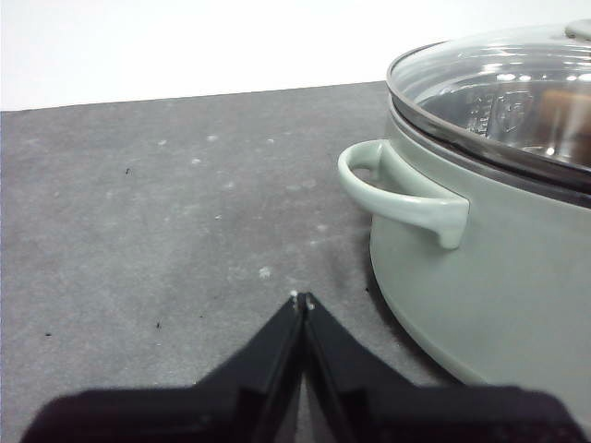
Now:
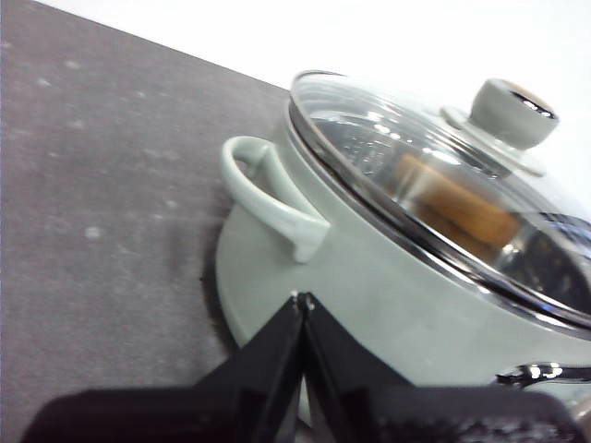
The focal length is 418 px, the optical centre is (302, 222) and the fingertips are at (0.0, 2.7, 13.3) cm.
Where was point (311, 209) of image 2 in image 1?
[444, 192]
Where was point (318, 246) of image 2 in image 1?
[463, 228]
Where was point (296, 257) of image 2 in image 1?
[443, 244]
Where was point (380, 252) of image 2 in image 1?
[540, 214]
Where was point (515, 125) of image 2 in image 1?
out of view
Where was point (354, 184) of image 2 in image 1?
[482, 151]
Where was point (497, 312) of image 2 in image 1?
out of view
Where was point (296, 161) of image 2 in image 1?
[414, 148]
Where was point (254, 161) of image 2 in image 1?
[373, 163]
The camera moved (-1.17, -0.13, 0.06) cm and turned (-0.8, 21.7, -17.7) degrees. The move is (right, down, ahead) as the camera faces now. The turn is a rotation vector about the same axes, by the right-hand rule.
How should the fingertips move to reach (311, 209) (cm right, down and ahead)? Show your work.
In image 1: (444, 192)
Lens distortion: small
With the camera's turn undone = (444, 192) rotated by (0.8, -21.7, 17.7) degrees = (286, 206)
Parallax in x = 286 - 311 = -25 px
Pixels from centre = 286 - 302 = -16 px
Depth = (focal length * move right - pixels from centre * move ahead) / parallax = (418 * (-1.17) - (-16) * 0.06) / (-25) = (-489.06 - (-0.96)) / (-25) = -488.1 / (-25) = 19.5 cm
Right of the camera = (x - centre x) * depth / focal length = (311 - 302) * 19.5 / 418 = 0.4 cm
Down from the camera = (y - centre y) * depth / focal length = (209 - 222) * 19.5 / 418 = -0.6 cm
From the fingertips = (right, down, depth) - fingertips = (0.4, -0.6, 19.5) - (0.0, 2.7, 13.3) = (0.4, -3.3, 6.2) cm
Between the fingers? no
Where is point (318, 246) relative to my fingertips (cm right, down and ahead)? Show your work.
In image 1: (463, 228)
Lens distortion: small
With the camera's turn undone = (463, 228) rotated by (0.8, -21.7, 17.7) degrees = (292, 244)
Parallax in x = 292 - 318 = -26 px
Pixels from centre = 292 - 302 = -10 px
Depth = (focal length * move right - pixels from centre * move ahead) / parallax = (418 * (-1.17) - (-10) * 0.06) / (-26) = (-489.06 - (-0.6)) / (-26) = -488.46 / (-26) = 18.8 cm
Right of the camera = (x - centre x) * depth / focal length = (318 - 302) * 18.8 / 418 = 0.7 cm
Down from the camera = (y - centre y) * depth / focal length = (246 - 222) * 18.8 / 418 = 1.1 cm
From the fingertips = (right, down, depth) - fingertips = (0.7, 1.1, 18.8) - (0.0, 2.7, 13.3) = (0.7, -1.6, 5.5) cm
Between the fingers? no
